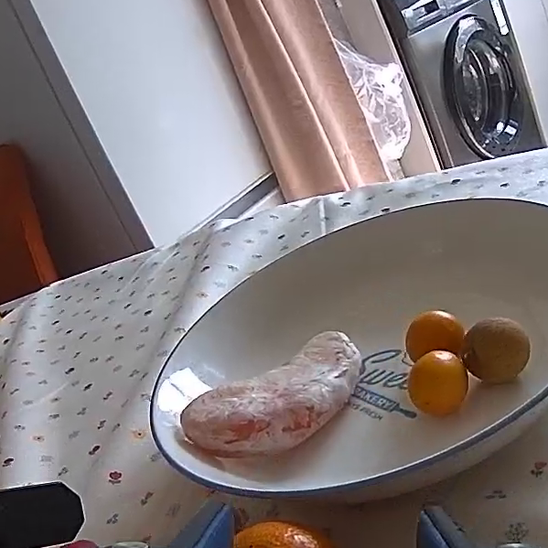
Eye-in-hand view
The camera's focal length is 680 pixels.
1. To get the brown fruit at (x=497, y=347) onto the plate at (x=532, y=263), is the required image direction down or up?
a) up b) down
a
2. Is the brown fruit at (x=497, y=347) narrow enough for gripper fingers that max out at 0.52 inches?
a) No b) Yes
a
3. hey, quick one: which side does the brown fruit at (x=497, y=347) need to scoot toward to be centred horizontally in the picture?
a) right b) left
b
